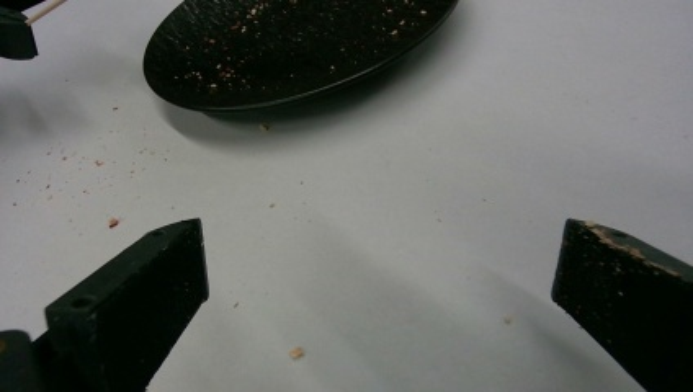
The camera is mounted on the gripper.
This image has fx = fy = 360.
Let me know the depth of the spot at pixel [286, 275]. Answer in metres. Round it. Approx. 0.14m.
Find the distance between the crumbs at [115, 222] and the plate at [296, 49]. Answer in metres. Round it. Approx. 0.14m.
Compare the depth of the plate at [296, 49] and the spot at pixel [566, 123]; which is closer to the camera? The spot at pixel [566, 123].
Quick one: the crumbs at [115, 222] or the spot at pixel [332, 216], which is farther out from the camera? The crumbs at [115, 222].
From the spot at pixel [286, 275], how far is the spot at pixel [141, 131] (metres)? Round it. Approx. 0.15m.
